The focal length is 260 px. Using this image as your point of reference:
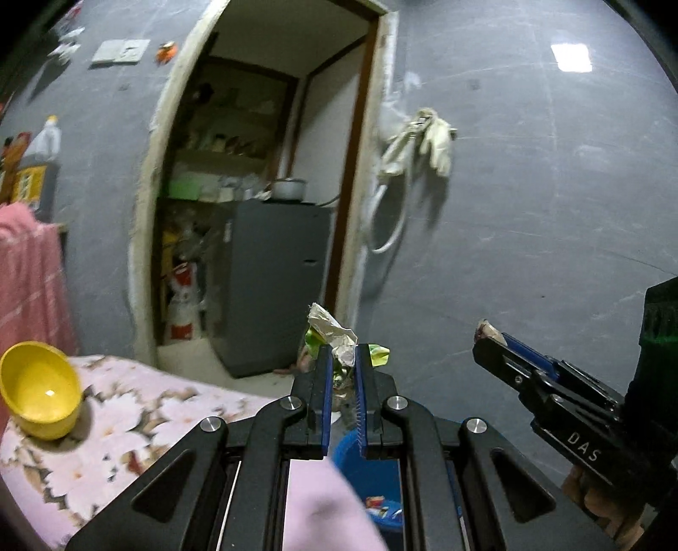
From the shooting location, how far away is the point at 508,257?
0.599 metres

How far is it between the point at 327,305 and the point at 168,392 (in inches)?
30.19

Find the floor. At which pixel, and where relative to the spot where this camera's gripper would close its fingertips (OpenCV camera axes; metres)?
[255, 381], offset (-0.418, 0.438, 1.054)

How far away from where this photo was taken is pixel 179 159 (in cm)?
144.2

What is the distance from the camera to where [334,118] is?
132.5 centimetres

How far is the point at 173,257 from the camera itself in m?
1.333

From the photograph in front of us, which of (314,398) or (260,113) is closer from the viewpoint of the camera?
(314,398)

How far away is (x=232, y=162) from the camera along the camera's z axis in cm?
170.6

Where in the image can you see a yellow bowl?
(38, 392)

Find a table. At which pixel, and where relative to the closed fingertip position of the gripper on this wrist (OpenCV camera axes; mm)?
[140, 407], offset (-269, 130, 115)

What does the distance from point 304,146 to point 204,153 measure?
74.2cm

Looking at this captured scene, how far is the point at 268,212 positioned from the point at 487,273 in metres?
0.879

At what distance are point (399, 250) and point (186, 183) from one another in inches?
57.13

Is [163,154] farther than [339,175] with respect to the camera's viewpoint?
No

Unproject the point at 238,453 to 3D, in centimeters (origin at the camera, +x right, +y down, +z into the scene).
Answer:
(-3.1, 5.1, 6.3)

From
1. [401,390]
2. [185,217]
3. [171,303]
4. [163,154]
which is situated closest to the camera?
[163,154]

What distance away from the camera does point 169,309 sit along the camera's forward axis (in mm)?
1340

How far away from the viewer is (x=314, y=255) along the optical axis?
4.173 ft

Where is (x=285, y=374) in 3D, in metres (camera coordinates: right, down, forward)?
(-0.286, 0.466, 1.297)

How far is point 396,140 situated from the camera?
73.1 centimetres
